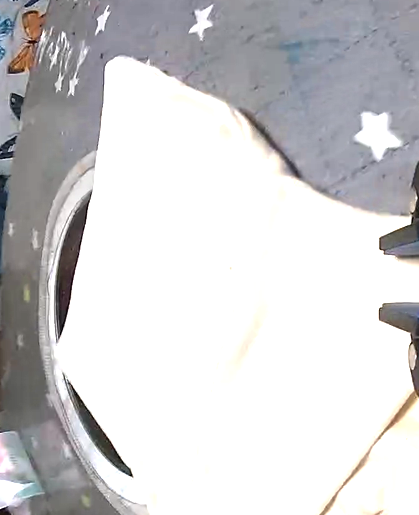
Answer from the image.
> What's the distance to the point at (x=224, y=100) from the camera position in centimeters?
Seen from the camera, the point at (x=224, y=100) lies at a depth of 25.0 centimeters.
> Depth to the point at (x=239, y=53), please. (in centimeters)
The point at (x=239, y=53) lies at roughly 24.1 centimeters from the camera.
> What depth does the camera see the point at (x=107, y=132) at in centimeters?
The camera is separated from the point at (x=107, y=132) by 34.6 centimeters.
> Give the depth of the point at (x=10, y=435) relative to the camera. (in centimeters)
In this image, the depth of the point at (x=10, y=435) is roughly 61.8 centimeters.
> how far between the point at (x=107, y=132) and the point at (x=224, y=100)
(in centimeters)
The point at (x=224, y=100) lies at a distance from the point at (x=107, y=132) of about 13.0 centimeters.
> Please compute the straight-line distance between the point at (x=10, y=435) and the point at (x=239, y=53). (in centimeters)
The point at (x=10, y=435) and the point at (x=239, y=53) are 62.0 centimeters apart.
